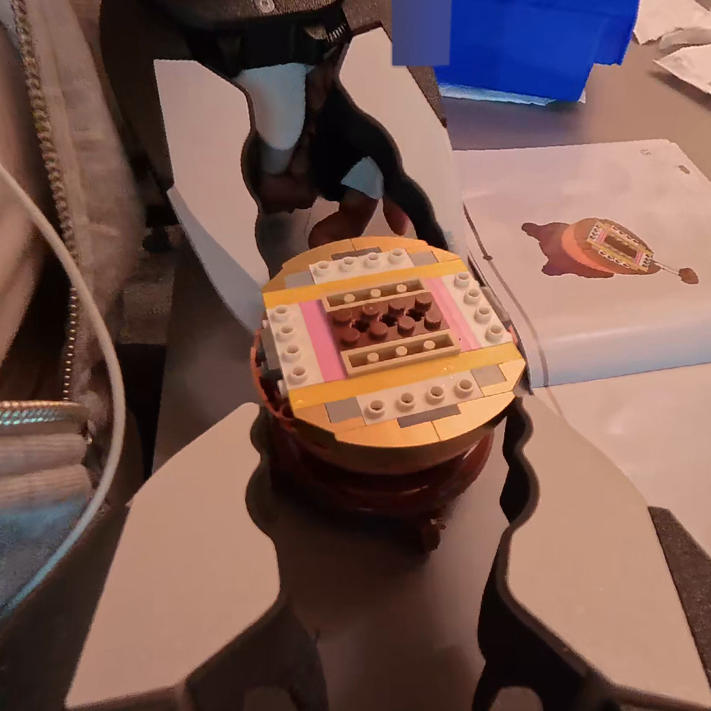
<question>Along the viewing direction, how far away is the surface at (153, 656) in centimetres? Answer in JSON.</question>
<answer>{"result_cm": 6.0}</answer>
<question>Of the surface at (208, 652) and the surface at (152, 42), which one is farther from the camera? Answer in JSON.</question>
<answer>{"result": "surface at (152, 42)"}</answer>
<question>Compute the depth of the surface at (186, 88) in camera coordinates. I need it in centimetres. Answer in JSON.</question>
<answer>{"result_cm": 17.6}</answer>
